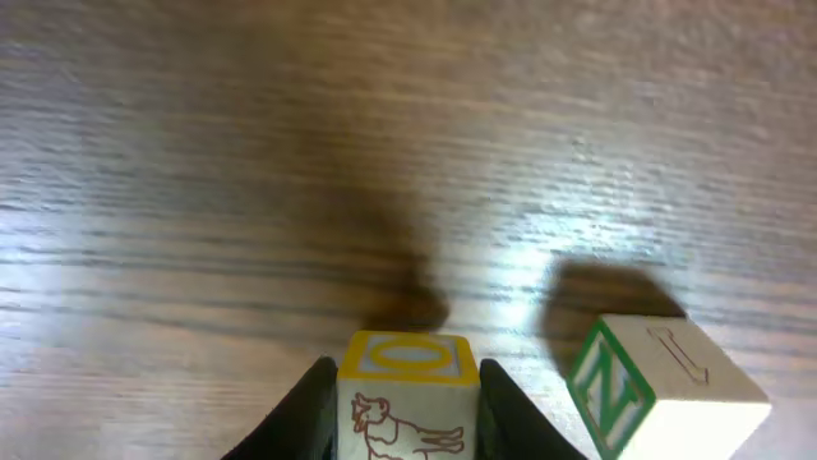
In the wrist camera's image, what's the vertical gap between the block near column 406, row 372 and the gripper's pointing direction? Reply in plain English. The block near column 406, row 372 is 10 millimeters up.
